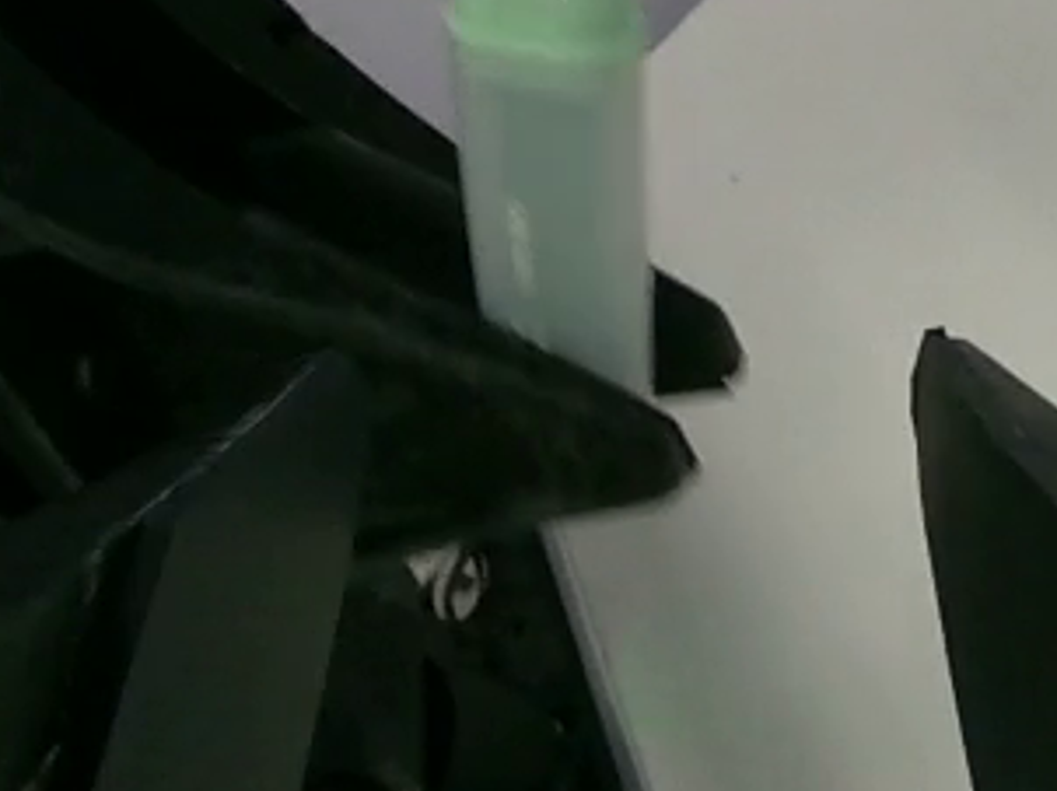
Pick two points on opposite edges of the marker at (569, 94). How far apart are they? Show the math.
Actual span ≈ 2.1 cm
Edges: (458, 98), (643, 92)
Span in the image = √((643 − 458)² + (98 − 92)²) = 185 px
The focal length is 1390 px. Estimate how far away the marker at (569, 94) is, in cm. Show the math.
Depth = focal length × actual span ÷ span in the image = 1390 × 2.1 ÷ 185 = 15.8 cm
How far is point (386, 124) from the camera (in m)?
0.199
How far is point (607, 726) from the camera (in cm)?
46.1
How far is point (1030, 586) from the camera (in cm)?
10.1
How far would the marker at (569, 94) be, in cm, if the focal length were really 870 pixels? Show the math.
Depth = focal length × actual span ÷ span in the image = 870 × 2.1 ÷ 185 = 9.9 cm
